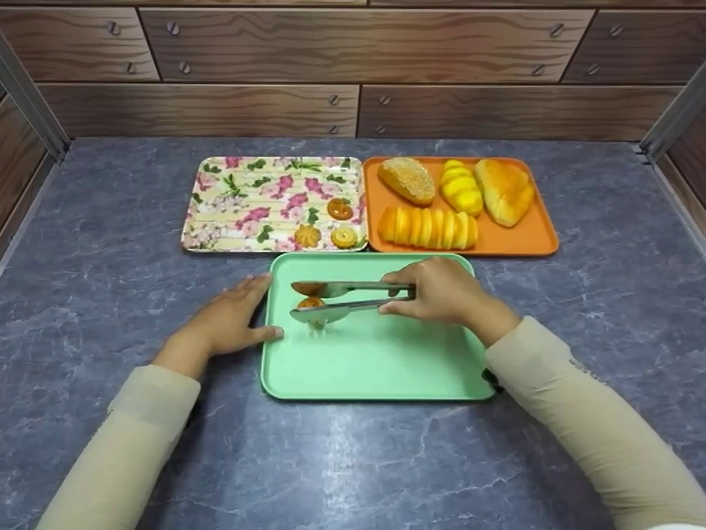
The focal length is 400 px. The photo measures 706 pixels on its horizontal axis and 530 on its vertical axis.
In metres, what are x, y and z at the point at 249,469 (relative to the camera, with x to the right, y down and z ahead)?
(-0.120, 0.237, 0.461)

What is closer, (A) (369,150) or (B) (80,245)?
(B) (80,245)

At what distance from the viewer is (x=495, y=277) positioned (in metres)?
0.631

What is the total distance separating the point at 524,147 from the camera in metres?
0.802

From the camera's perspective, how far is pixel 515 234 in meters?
0.671

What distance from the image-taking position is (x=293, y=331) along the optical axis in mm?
553

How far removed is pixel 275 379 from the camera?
0.511 m

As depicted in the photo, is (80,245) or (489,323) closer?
(489,323)

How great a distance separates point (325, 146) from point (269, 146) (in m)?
0.108

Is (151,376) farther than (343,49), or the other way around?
(343,49)

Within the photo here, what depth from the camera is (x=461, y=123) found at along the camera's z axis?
0.792 m

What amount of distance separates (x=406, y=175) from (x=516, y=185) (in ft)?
0.604

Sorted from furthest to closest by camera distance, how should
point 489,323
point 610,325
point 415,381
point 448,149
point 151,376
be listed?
point 448,149 > point 610,325 > point 415,381 > point 489,323 > point 151,376

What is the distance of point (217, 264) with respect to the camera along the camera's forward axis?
607mm

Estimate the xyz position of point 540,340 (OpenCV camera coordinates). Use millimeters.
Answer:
(188, 76, 423)

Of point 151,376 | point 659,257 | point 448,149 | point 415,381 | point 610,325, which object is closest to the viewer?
point 151,376

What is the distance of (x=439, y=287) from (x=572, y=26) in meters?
0.511

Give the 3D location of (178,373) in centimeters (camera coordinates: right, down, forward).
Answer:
(-18.4, 11.4, 41.1)

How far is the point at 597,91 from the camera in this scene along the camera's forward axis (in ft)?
2.474

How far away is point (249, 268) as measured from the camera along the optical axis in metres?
0.610

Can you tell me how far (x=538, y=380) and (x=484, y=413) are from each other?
0.441 feet

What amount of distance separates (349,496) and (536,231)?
48.8 cm

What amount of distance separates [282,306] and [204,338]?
13.7 centimetres
